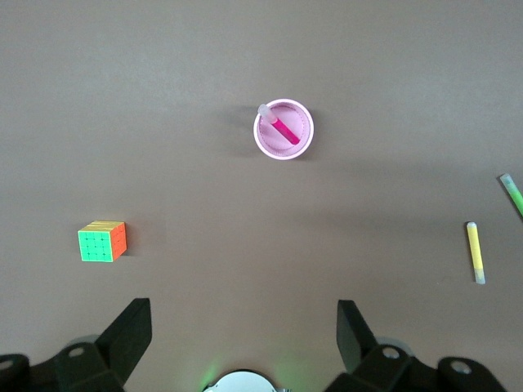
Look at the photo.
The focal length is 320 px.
(1) Operator question: is the pink marker to the gripper's left in this view?
Solution: no
(2) Identify whether the pink cup is left or right of the gripper in the image.
Solution: right
(3) Distance from the jaw tips to the pink marker along the approach axis?
Solution: 30.6 cm
(4) In its own camera frame, must the tool tip rise or drop to point straight at the pink marker?
Solution: up
